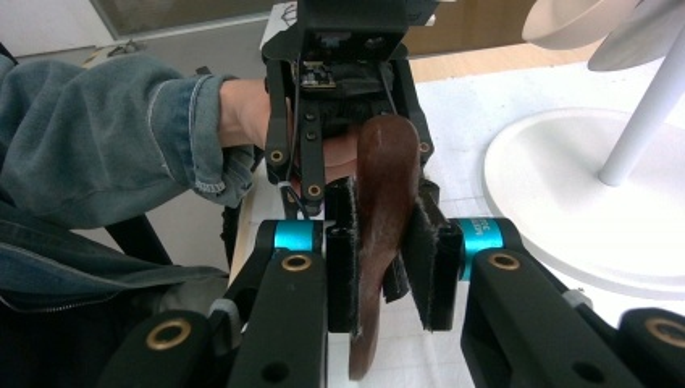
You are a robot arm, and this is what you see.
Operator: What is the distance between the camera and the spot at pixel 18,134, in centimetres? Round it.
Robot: Around 27 cm.
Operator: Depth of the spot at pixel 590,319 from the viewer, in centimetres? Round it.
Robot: Around 6 cm.
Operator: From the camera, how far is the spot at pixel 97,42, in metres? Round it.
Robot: Around 2.60 m.
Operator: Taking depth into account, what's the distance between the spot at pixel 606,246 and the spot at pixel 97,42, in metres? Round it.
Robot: Around 3.30 m.
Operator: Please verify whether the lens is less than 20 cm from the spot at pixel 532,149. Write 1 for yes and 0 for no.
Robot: 0
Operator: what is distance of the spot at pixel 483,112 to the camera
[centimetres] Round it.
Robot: Around 40 cm.
